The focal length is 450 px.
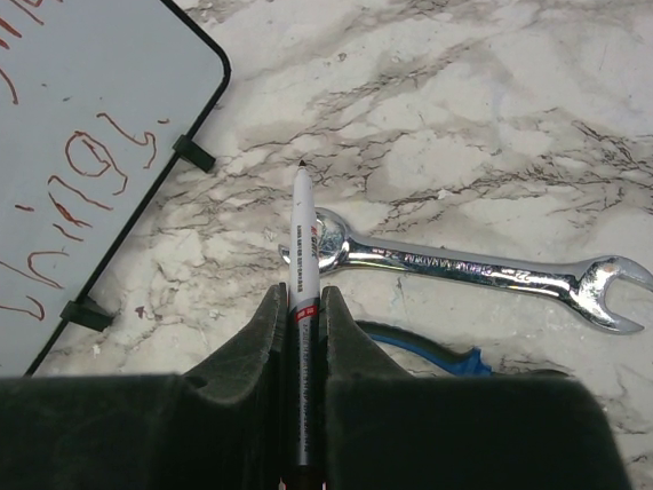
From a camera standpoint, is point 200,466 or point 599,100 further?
point 599,100

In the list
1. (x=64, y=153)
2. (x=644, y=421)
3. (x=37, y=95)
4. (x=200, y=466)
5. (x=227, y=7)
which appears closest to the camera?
(x=200, y=466)

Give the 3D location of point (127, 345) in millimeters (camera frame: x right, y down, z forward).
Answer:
(-148, 74, 333)

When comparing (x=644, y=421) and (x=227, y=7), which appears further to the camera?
(x=227, y=7)

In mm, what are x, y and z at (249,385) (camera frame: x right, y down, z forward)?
(-12, 22, 71)

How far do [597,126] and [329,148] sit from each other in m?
0.174

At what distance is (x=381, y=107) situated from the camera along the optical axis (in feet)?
1.046

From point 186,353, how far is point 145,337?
37 mm

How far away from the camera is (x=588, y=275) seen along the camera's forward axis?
0.843 ft

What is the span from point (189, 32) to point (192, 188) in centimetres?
11.1

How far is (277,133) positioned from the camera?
0.337 metres

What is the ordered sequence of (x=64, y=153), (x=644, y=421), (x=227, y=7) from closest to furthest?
(x=644, y=421) < (x=64, y=153) < (x=227, y=7)

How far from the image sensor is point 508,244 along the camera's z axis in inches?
10.87

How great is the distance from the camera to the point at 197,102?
326 millimetres

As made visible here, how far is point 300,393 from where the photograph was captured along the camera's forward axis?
4.34 inches

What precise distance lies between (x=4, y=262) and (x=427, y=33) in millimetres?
328

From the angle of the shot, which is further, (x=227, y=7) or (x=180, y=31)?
(x=227, y=7)

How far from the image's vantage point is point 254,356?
0.088 metres

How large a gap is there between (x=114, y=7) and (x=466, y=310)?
0.284 m

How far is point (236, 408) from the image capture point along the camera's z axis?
54 millimetres

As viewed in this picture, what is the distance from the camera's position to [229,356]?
8.8 centimetres

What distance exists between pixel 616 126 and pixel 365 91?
6.52 inches

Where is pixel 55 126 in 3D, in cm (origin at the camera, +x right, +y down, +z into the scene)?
(-16.8, -7.3, 27.5)
